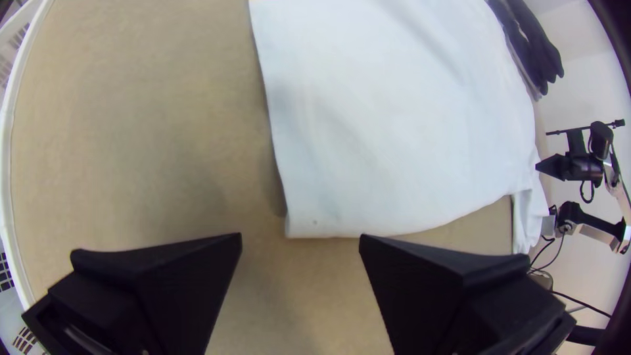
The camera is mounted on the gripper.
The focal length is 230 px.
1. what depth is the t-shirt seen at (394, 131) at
16.6 cm
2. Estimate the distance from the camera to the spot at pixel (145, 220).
11.2 cm
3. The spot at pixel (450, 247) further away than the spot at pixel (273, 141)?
Yes
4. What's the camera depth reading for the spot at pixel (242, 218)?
13.0 cm
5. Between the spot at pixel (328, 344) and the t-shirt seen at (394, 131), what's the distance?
17.8 cm
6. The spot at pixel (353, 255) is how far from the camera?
15.2 cm
